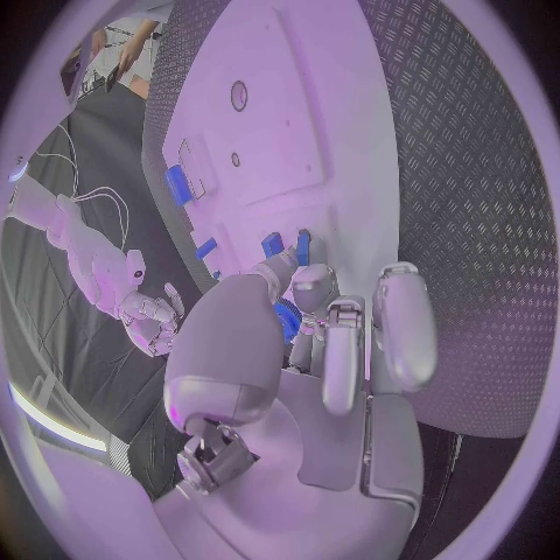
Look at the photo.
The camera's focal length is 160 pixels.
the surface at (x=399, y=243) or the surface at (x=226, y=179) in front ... the surface at (x=399, y=243)
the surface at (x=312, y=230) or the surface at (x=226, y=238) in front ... the surface at (x=312, y=230)
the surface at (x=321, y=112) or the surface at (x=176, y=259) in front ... the surface at (x=321, y=112)
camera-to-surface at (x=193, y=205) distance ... 263 millimetres
